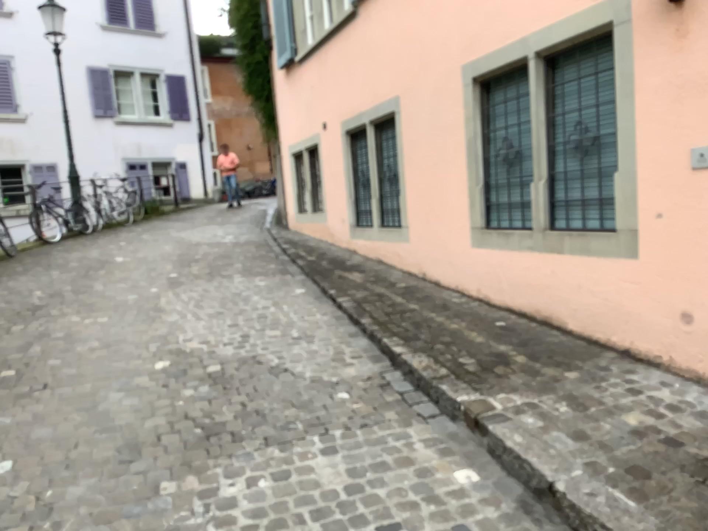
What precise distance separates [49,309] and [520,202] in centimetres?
398

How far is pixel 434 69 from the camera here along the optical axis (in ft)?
16.0

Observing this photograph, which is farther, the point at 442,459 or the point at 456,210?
the point at 456,210

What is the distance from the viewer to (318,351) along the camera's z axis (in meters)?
3.83

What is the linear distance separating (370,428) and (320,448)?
289 millimetres

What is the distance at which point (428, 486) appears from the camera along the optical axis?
7.58 ft

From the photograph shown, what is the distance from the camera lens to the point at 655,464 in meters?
2.17

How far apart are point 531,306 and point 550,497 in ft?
6.46

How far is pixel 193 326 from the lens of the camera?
4418 mm

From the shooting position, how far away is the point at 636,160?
3051 mm

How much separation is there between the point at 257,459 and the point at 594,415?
1514 mm

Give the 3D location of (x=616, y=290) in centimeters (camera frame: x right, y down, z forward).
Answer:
(153, 14, 329)

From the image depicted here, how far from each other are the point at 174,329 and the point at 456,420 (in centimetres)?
242

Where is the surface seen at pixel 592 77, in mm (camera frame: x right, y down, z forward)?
(1420, -1096, 3367)

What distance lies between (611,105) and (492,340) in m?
1.53

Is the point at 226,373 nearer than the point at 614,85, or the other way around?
the point at 614,85

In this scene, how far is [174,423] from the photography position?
2.89 meters

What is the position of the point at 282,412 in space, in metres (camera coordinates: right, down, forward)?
(-0.34, 0.76, 2.99)

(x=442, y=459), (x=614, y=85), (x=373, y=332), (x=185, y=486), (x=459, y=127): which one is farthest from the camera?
(x=459, y=127)

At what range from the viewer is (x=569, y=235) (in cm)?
363

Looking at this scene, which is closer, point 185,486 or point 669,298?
point 185,486

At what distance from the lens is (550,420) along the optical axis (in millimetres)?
2570

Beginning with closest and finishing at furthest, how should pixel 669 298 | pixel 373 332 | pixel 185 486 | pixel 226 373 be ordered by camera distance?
1. pixel 185 486
2. pixel 669 298
3. pixel 226 373
4. pixel 373 332
